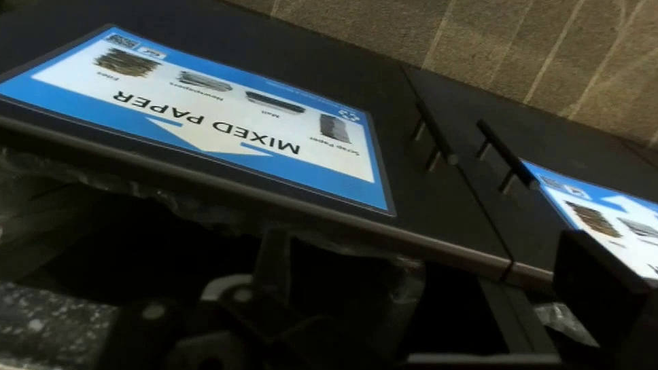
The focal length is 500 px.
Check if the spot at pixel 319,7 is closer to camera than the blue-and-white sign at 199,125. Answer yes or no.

No.

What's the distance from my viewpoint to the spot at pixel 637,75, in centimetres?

98.1 cm.

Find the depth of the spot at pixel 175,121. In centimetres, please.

That's 37.4 cm.

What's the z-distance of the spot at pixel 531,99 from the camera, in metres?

Roughly 1.007 m.

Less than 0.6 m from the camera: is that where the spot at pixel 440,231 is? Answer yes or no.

Yes.

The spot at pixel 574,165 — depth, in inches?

Somewhere near 27.1 in.

